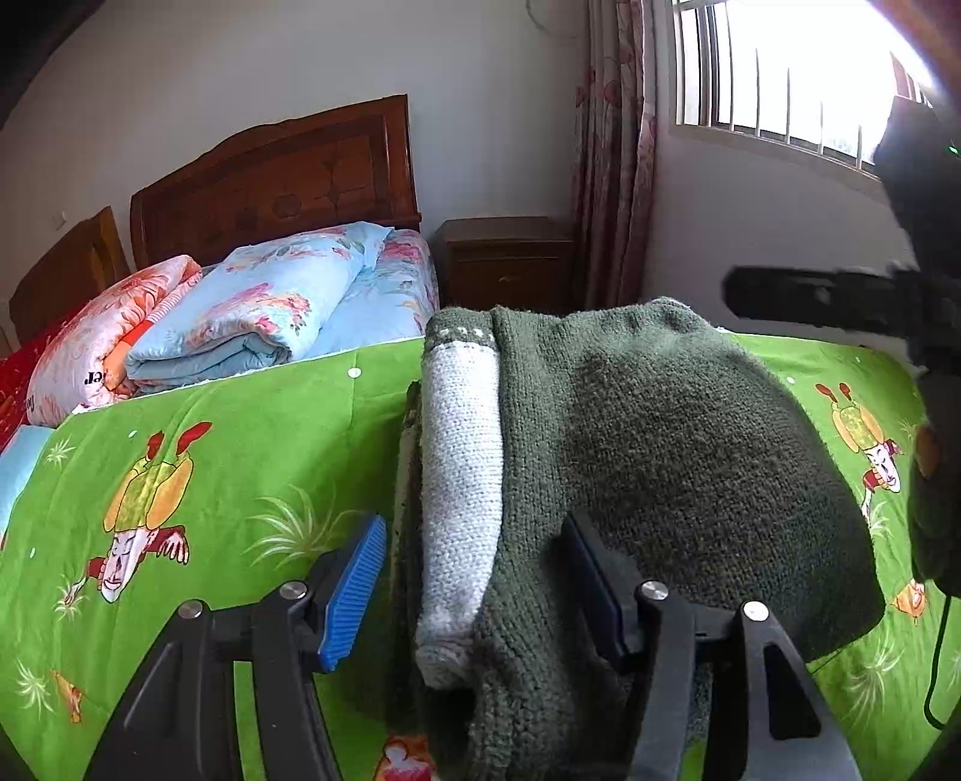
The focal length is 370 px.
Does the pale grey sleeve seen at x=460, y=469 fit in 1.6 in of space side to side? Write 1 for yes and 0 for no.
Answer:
1
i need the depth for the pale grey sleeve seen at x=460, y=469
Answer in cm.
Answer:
Looks like 12.6 cm.
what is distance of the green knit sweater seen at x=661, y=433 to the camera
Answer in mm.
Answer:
132 mm, roughly.
